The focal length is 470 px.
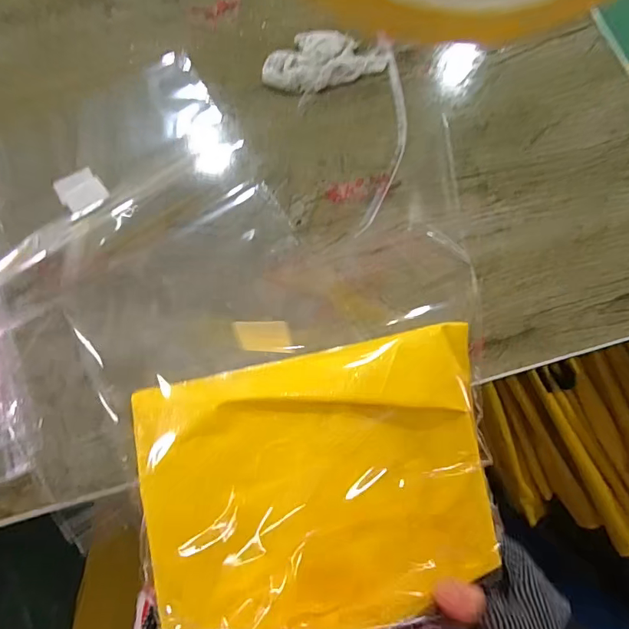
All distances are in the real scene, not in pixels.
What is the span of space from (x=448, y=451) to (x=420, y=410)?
34 millimetres

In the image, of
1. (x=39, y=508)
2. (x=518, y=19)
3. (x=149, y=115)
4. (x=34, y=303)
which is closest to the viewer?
(x=39, y=508)

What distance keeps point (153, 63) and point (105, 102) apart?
0.231 ft

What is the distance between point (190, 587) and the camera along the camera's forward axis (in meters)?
0.292

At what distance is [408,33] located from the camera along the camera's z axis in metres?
0.545

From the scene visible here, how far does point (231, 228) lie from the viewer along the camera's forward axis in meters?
0.454

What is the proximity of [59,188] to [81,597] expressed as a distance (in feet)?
2.189

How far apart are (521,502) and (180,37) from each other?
2.638 feet

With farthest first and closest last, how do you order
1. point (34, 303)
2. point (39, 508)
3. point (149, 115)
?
point (149, 115)
point (34, 303)
point (39, 508)

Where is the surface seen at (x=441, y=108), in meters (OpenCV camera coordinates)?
(0.137, -0.222, 0.501)

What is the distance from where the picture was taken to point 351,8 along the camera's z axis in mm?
550

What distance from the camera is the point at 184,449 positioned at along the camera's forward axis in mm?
295

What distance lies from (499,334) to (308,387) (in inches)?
8.46

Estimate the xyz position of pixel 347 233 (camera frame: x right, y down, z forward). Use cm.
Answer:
(3.2, -7.9, 45.6)

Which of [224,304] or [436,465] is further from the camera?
[224,304]

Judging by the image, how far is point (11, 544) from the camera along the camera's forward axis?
773 millimetres

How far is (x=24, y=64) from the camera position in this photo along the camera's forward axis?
51.1 cm

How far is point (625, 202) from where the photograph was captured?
0.470 m

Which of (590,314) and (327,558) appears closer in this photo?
(327,558)

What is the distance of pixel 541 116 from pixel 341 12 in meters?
0.260

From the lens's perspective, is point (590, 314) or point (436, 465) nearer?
point (436, 465)

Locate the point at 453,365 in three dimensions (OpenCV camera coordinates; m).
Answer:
(0.091, 0.033, 0.305)

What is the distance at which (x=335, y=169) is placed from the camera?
47.8cm
